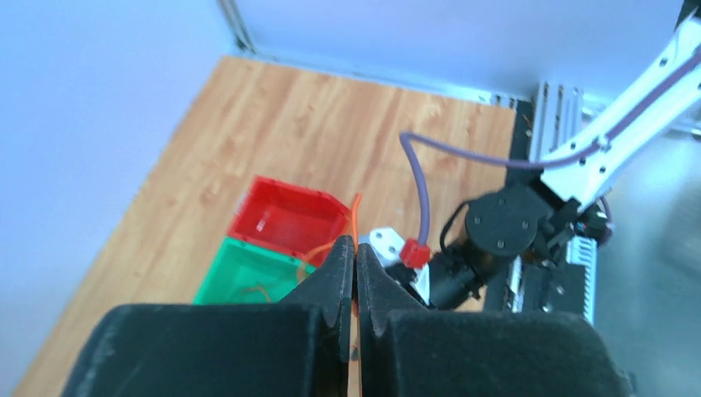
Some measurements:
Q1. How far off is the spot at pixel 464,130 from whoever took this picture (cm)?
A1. 73.5 centimetres

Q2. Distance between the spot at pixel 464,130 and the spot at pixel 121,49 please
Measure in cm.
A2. 65.7 centimetres

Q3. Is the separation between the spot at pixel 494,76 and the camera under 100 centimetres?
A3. Yes

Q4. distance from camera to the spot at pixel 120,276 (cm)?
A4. 65.5 centimetres

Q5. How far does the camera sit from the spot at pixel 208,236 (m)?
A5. 0.677 metres

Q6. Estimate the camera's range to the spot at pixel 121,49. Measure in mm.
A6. 619 millimetres

